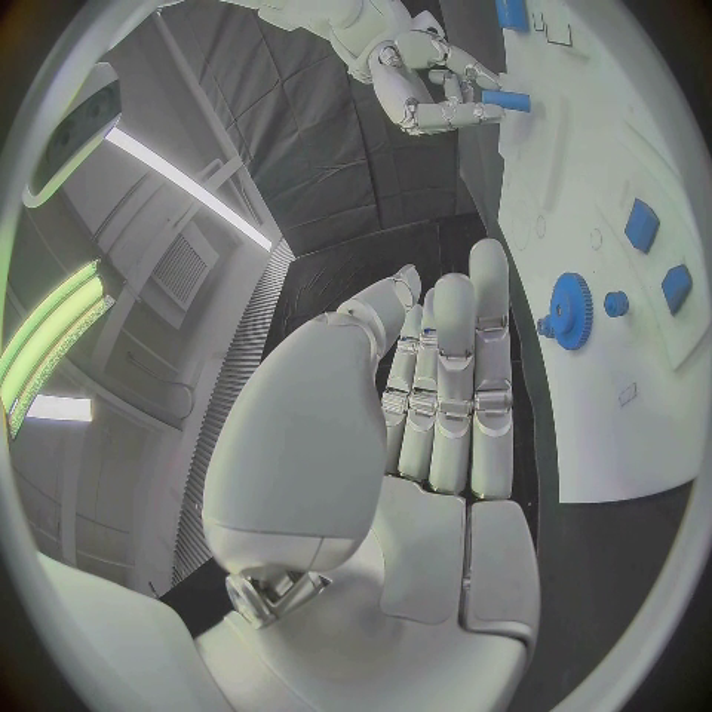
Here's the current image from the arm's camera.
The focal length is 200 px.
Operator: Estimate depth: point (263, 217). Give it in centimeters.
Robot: roughly 201.5 centimeters
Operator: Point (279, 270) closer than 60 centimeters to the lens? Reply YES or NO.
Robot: NO
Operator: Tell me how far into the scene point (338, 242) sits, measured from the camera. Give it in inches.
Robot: roughly 51.4 inches
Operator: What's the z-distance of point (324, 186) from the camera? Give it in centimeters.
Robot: roughly 101.0 centimeters
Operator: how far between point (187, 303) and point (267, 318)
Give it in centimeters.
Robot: roughly 89.9 centimeters
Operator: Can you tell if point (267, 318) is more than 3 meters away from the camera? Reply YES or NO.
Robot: NO
